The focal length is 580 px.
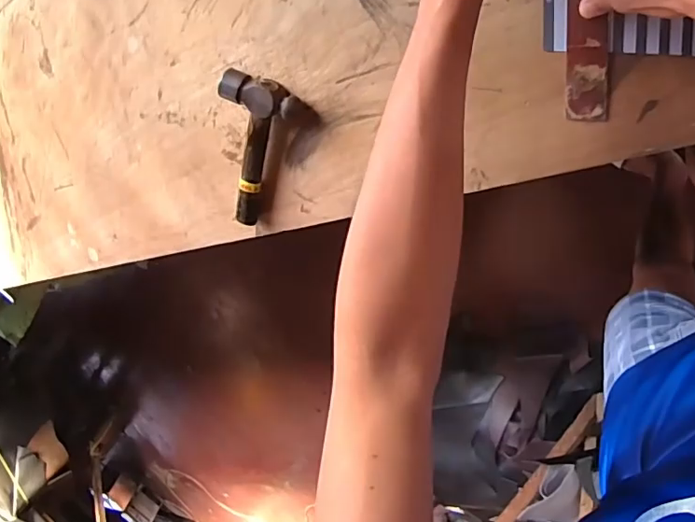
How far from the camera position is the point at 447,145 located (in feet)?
1.115

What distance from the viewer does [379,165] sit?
0.334 m

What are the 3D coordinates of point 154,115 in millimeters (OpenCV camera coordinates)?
(-234, -153, 630)

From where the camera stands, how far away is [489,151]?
490 mm

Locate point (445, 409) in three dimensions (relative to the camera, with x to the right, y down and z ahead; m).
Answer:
(0.259, 0.427, 1.599)

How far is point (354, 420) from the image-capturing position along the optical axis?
30.1 centimetres

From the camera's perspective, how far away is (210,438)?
2.411m

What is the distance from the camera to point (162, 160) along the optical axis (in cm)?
65.8

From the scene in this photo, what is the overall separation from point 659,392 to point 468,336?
103.1 cm

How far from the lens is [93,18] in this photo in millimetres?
594

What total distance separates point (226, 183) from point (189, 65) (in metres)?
0.132

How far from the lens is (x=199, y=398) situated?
2.281 meters

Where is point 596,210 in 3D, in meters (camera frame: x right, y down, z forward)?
(0.561, -0.110, 1.209)

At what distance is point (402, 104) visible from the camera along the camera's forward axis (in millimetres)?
330
